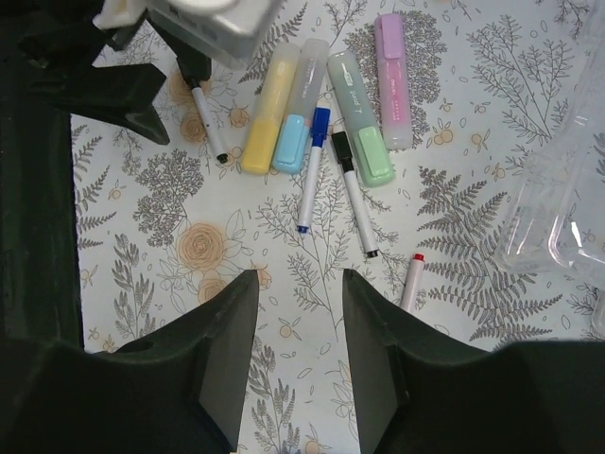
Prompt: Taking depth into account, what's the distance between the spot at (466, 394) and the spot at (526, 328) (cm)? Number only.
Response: 28.4

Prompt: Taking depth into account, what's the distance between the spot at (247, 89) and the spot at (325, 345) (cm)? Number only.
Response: 22.8

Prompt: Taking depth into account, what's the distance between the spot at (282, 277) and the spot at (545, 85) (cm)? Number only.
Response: 27.1

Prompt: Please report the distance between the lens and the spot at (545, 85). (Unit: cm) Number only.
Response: 30.6

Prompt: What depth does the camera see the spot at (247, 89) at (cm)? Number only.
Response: 32.7

